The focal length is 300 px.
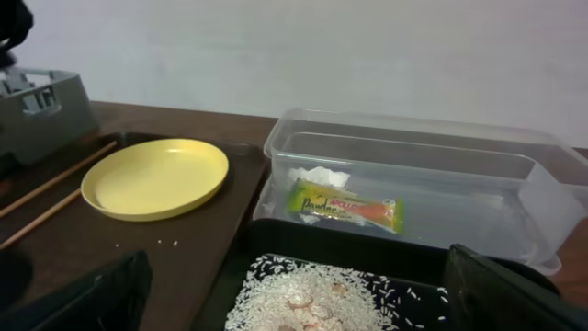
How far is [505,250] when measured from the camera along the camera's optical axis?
12.55 inches

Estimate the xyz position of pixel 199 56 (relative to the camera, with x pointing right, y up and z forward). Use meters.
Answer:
(-0.183, 0.215, 0.593)

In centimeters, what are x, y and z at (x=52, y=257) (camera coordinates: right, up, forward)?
(-24.0, -9.4, 29.7)

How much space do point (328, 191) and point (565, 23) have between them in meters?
0.46

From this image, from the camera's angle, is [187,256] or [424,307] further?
[187,256]

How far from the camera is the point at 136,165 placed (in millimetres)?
442

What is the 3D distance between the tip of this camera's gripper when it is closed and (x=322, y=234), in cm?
20.2

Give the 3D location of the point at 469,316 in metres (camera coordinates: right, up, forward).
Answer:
(0.048, -0.041, 0.079)

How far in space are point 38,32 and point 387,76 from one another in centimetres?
73.5

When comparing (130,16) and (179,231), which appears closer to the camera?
(179,231)

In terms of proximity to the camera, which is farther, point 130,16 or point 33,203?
point 130,16

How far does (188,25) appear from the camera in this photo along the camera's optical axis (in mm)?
566

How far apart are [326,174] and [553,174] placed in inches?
10.17

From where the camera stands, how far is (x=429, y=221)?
355 millimetres

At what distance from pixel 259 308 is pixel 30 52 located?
30.94 inches

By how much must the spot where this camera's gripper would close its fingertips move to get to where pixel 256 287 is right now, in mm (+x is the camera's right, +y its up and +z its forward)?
(-31, -78, 178)

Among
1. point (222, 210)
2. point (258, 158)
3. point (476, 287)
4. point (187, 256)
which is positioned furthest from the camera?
point (258, 158)

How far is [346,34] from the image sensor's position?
1.710 ft

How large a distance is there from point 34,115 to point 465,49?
2.293 feet

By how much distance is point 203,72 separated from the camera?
60.8cm

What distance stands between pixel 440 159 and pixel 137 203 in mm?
391

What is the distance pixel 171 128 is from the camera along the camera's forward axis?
57.1 cm

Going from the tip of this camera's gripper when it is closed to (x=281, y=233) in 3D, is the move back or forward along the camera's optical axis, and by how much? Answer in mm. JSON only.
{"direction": "forward", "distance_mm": 205}

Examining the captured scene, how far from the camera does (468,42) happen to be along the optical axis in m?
0.49

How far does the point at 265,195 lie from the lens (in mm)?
378

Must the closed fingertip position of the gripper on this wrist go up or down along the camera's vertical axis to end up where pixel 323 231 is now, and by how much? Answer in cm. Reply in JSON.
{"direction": "down", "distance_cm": 3.0}

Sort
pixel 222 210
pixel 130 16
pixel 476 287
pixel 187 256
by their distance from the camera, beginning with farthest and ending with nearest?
pixel 130 16, pixel 222 210, pixel 187 256, pixel 476 287
